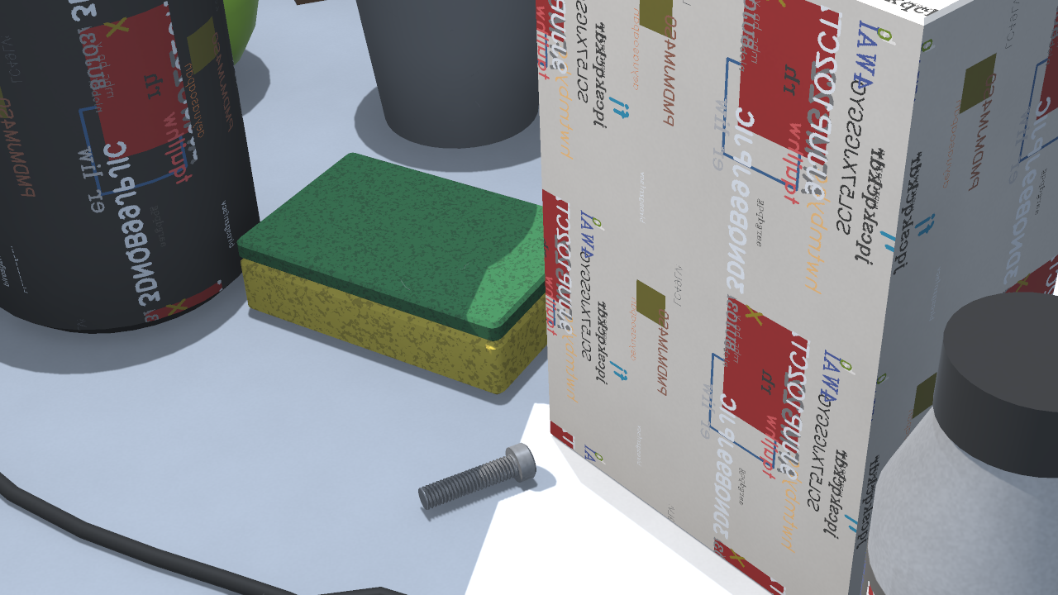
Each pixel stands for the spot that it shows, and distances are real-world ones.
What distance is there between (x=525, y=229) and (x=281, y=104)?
155mm

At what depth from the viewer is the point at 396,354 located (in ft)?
1.35

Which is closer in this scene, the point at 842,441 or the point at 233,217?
the point at 842,441

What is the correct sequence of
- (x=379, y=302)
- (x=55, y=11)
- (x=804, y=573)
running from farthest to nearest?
(x=379, y=302) → (x=55, y=11) → (x=804, y=573)

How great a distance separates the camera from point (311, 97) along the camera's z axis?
1.778ft

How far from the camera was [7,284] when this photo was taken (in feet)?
1.38

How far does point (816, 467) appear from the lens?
0.31 metres

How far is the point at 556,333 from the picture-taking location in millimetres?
365

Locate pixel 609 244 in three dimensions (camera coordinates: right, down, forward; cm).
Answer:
(1.8, -1.2, 33.2)

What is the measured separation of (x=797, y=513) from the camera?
0.32 meters

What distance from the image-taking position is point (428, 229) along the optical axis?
1.389 ft

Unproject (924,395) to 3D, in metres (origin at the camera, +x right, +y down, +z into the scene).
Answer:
(0.080, 0.020, 0.301)

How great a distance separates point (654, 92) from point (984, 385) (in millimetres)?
103

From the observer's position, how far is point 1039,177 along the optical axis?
293 mm

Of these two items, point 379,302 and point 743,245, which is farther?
point 379,302

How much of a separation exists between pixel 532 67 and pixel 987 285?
0.24 meters

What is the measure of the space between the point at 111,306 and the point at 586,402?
14.3 cm
